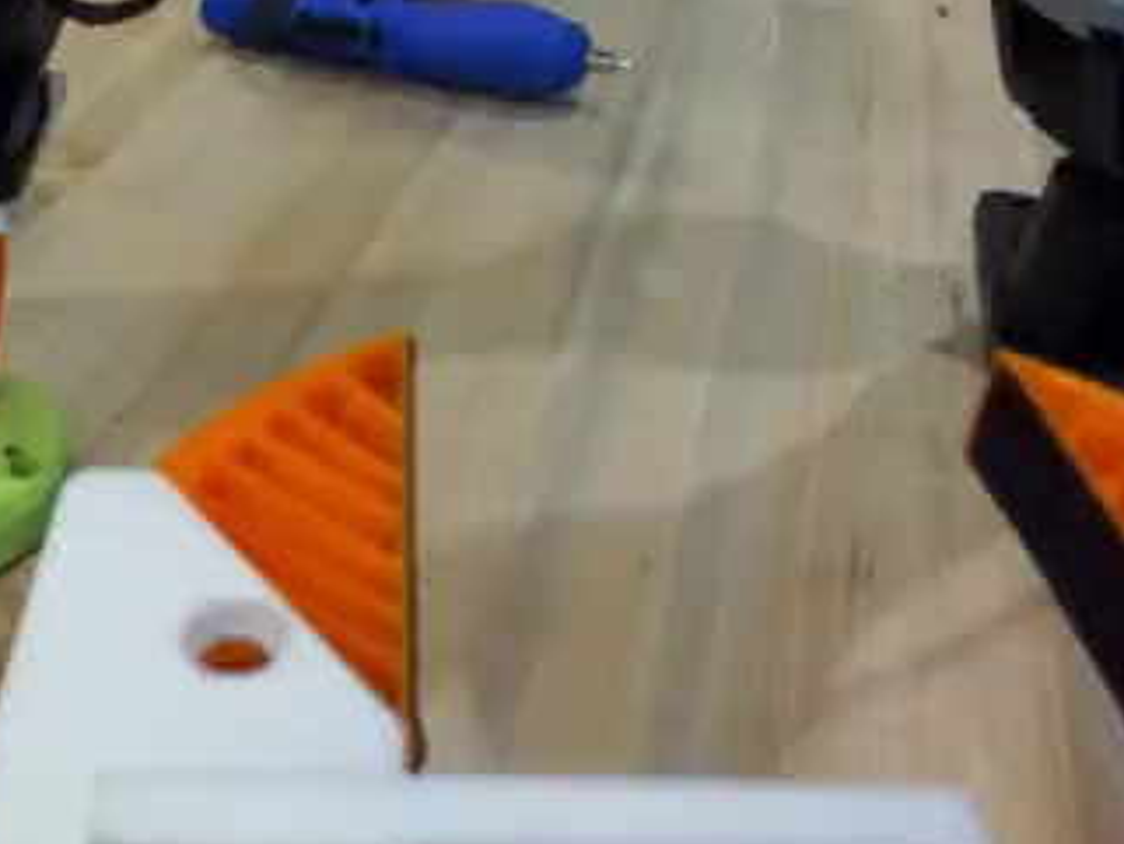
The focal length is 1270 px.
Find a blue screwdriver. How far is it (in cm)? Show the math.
Position in the image: (453, 43)
Endpoints: (201, 7), (627, 64)
Apparent span = sqrt((627 - 201)**2 + (64 - 7)**2) = 430 px
True span ~ 22.7 cm
Depth = focal length * true span / apparent span = 1270 * 22.7 / 430 = 67.0 cm
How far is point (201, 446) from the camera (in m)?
0.17
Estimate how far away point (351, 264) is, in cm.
51.7
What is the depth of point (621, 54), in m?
0.70
